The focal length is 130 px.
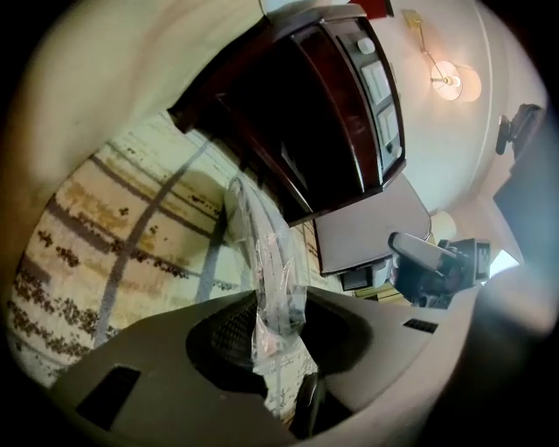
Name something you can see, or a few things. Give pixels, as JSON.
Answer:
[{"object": "slipper bag", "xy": [266, 261]}]

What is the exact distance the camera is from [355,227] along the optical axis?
0.674m

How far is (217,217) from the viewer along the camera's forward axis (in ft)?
0.849

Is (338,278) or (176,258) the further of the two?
(338,278)

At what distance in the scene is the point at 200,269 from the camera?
19.1cm

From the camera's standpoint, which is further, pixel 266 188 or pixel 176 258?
pixel 266 188

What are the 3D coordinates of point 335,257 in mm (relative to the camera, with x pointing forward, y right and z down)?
(650, 311, 195)

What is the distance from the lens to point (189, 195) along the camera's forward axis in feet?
0.724

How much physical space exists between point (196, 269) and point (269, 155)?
0.288m

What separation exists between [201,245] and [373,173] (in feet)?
1.517

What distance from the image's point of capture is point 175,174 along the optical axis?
204 millimetres

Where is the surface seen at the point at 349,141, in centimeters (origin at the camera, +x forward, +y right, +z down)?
(26.4, 17.3, -18.6)

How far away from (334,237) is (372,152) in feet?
1.732

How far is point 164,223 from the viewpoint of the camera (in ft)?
0.549

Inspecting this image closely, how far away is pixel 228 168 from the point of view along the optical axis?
1.110 ft

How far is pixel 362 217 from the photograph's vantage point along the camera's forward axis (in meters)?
0.676

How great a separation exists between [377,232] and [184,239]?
0.765 m

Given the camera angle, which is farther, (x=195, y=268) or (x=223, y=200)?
(x=223, y=200)
